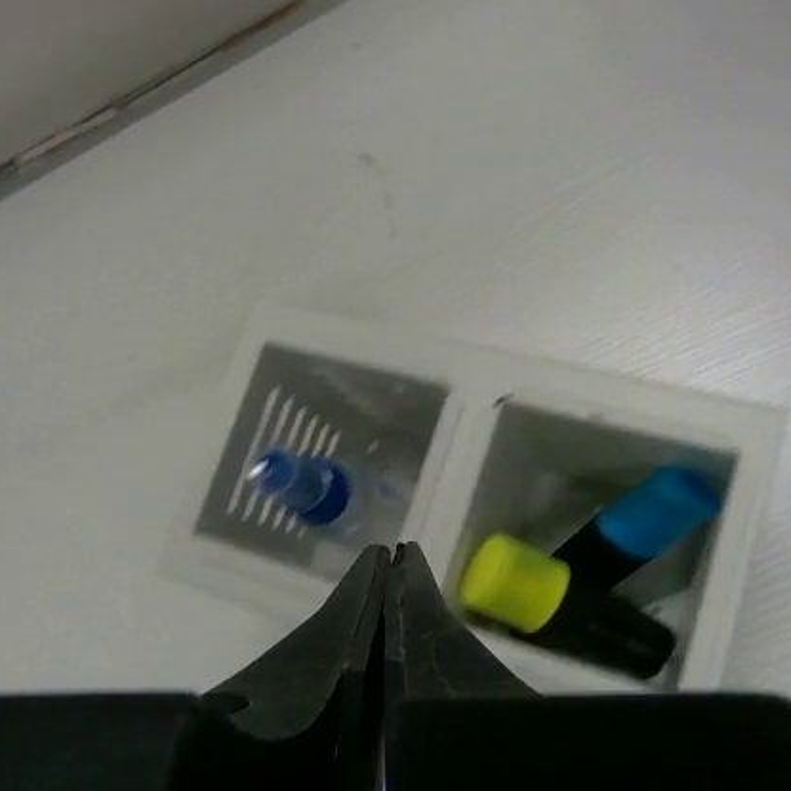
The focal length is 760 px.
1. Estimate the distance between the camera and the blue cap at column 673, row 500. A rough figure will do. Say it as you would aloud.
Ten inches.
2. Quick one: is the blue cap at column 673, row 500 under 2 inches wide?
Yes.
